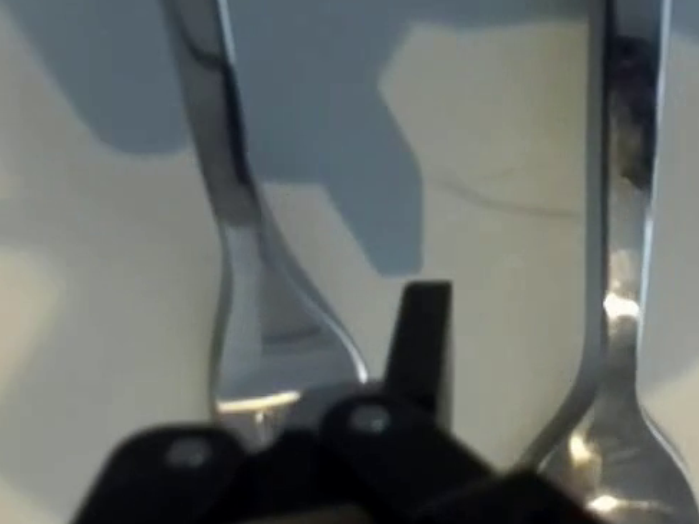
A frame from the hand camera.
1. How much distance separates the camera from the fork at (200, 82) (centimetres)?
Depth: 16.0 cm.
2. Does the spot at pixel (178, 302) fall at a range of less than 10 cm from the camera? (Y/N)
N
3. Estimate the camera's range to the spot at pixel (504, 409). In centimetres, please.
19.3 cm, roughly.
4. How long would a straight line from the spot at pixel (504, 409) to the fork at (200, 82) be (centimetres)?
Roughly 8.1 cm.
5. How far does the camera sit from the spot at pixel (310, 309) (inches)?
It's 7.0 in away.
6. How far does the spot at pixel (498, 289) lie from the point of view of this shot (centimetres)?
Close to 18.0 cm.
